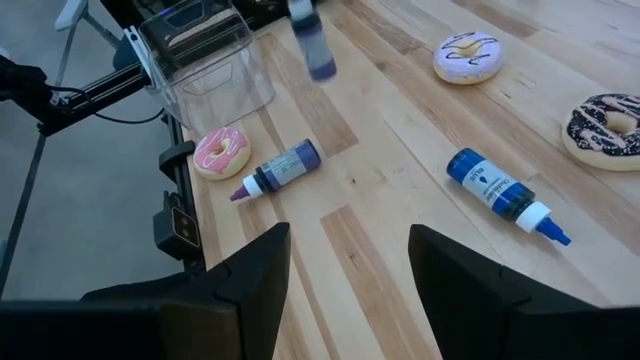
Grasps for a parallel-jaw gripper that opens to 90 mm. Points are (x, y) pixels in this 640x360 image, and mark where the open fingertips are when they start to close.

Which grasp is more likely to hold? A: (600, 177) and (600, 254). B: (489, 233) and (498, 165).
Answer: B

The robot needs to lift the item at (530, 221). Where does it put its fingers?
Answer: [[474, 222], [521, 180]]

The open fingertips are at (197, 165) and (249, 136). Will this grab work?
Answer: Yes

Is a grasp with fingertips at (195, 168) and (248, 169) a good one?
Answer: Yes

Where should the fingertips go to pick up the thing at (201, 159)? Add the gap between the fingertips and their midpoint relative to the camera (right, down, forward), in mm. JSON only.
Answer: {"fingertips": [[200, 177], [251, 139]], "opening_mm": 90, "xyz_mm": [-133, -34, 460]}

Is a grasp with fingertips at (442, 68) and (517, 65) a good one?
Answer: No

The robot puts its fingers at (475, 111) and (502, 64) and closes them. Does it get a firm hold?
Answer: No

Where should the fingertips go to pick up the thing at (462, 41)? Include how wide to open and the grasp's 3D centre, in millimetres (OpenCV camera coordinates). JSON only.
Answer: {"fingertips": [[430, 67], [504, 64]], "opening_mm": 90, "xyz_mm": [195, -155, 430]}

